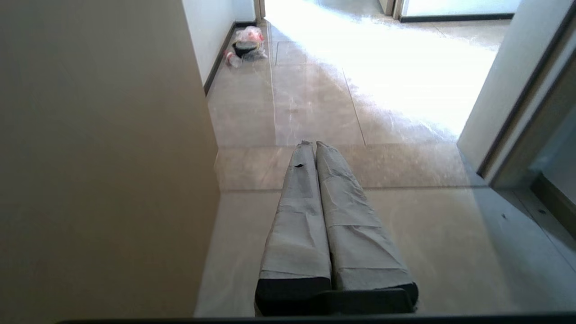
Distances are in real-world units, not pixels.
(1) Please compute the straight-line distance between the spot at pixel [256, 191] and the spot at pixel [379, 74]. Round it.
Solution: That's roughly 110cm.
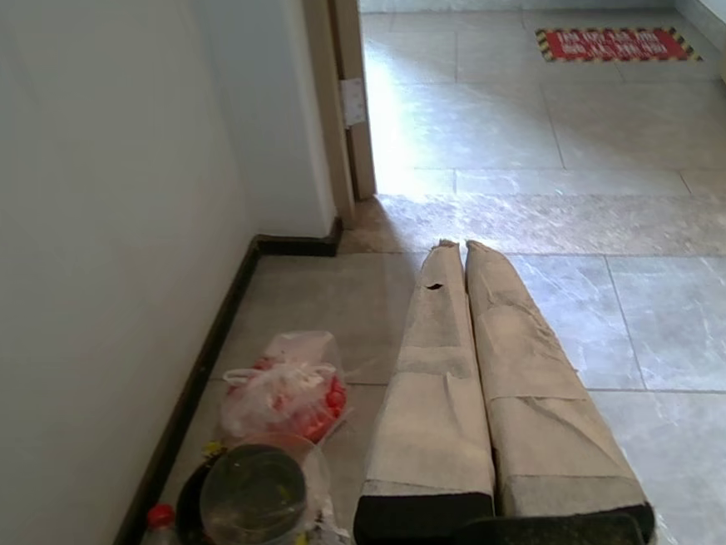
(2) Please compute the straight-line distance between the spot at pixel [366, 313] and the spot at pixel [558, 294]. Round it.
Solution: That's roughly 39cm.
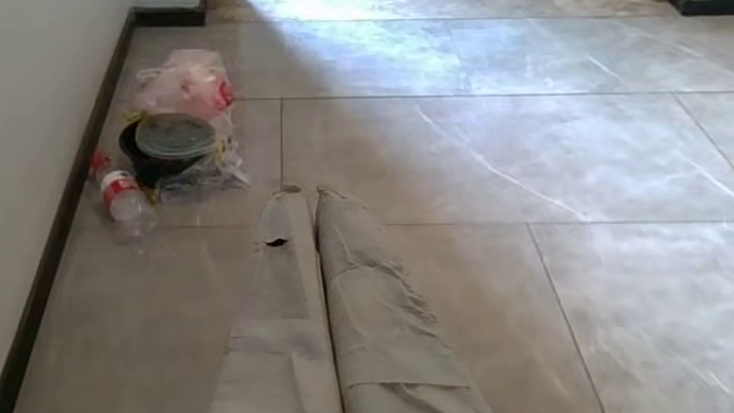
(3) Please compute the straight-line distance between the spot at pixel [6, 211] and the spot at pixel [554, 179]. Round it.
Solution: That's roughly 92cm.
